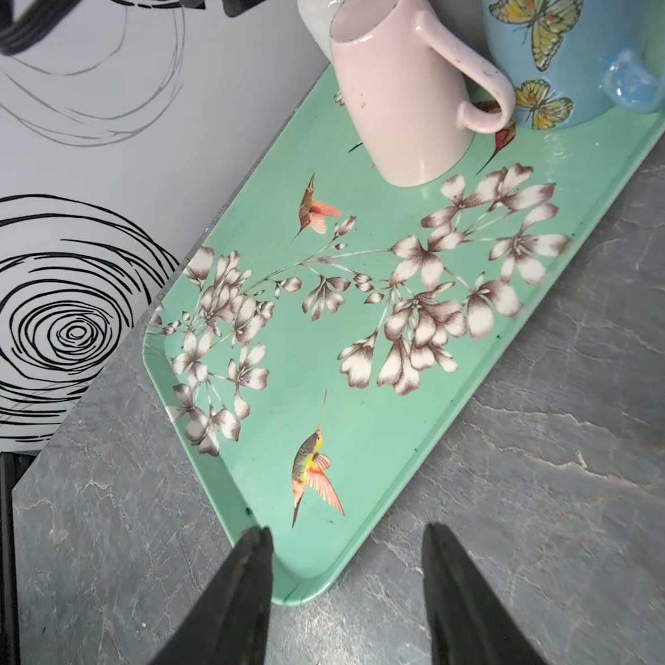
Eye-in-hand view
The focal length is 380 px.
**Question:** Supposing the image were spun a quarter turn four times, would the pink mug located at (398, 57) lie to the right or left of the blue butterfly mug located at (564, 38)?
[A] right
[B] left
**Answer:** B

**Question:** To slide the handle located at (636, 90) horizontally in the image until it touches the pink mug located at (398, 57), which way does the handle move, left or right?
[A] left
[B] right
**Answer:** A

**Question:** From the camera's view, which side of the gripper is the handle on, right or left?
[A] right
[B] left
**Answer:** A

